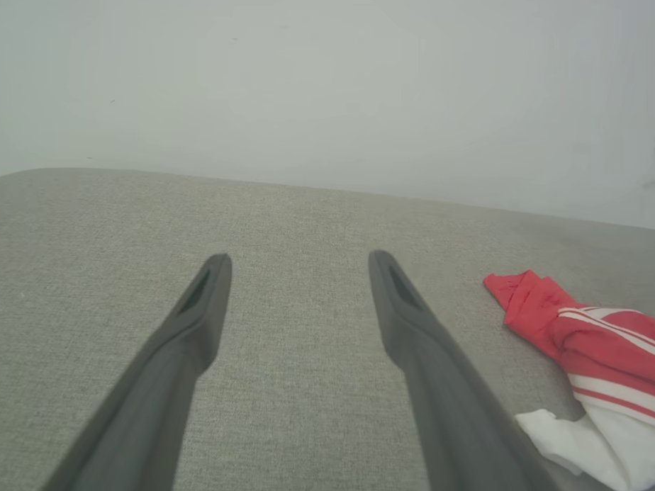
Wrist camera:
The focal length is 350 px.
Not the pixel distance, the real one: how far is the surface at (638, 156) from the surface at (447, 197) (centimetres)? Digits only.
37.9
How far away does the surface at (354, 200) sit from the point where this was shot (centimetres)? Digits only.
46.2
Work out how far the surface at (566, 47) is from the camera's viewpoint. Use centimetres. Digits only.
55.5
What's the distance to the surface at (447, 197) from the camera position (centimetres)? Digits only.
70.2
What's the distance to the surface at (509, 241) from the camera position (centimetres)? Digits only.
41.7
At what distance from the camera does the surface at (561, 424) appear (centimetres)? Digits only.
21.2
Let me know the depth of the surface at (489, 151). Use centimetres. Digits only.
65.0
